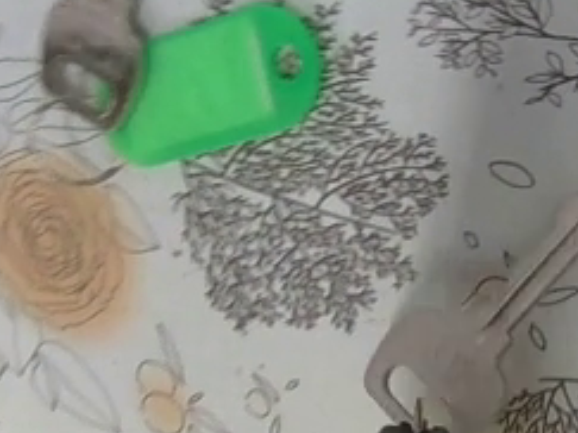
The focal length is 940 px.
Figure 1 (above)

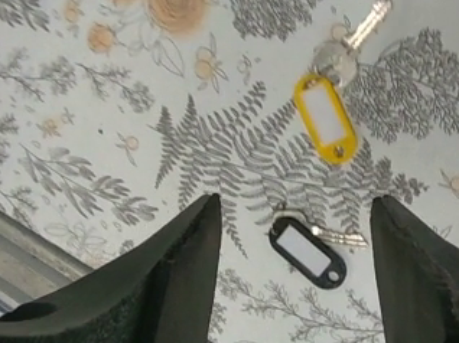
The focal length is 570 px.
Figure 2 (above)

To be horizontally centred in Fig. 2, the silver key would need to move left.
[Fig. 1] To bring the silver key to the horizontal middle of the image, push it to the left.
